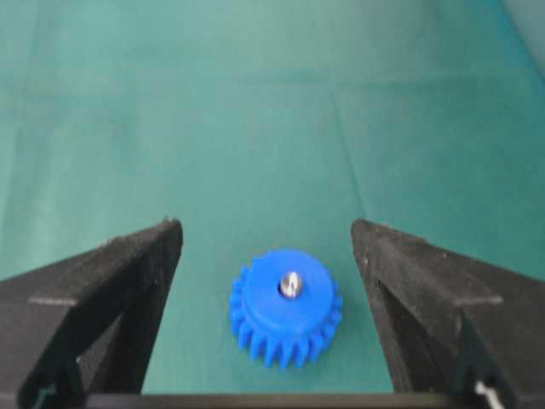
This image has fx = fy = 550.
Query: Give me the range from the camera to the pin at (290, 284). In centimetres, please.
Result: 30.0
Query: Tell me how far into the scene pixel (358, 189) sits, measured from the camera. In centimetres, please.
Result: 39.6
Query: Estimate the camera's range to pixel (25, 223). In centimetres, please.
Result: 36.1
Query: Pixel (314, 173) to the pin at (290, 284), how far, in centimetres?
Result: 12.3
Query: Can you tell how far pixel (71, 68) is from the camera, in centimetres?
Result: 43.8
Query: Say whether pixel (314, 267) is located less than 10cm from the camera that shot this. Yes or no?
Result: No.
